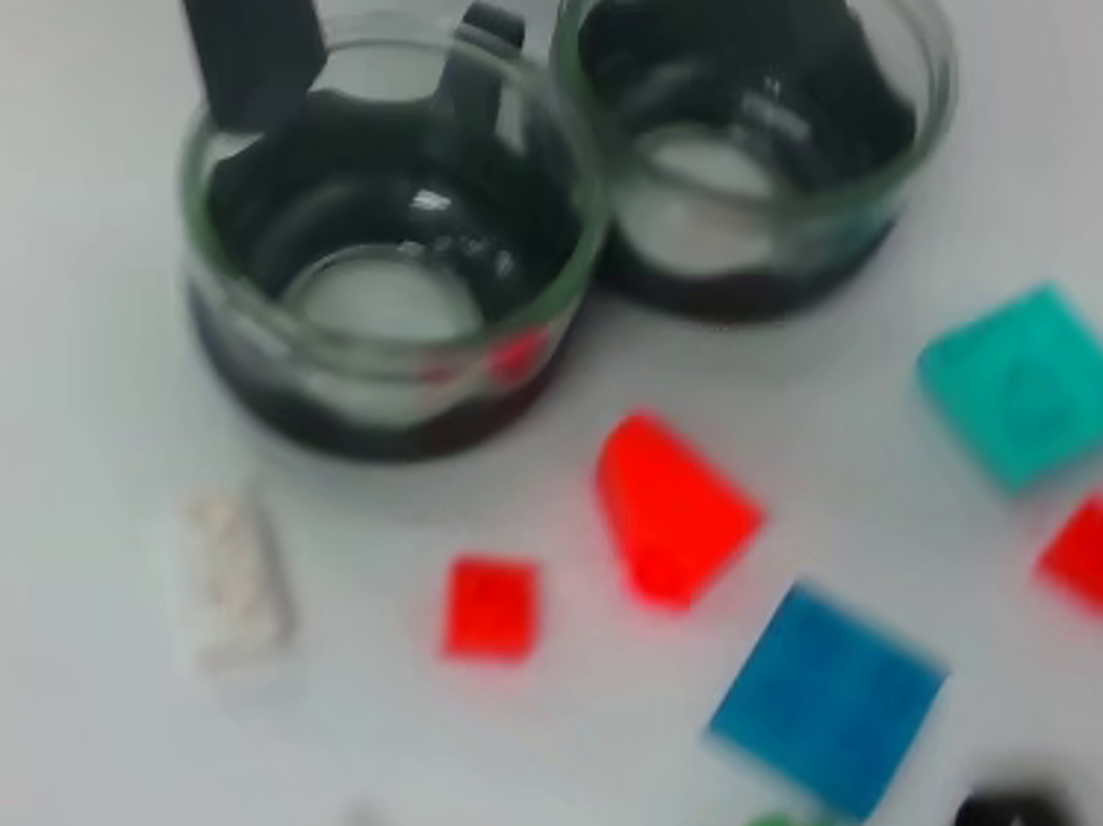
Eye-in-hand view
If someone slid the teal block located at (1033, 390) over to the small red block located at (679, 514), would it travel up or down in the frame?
down
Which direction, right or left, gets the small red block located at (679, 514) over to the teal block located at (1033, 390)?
right
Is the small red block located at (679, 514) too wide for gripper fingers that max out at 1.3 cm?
yes
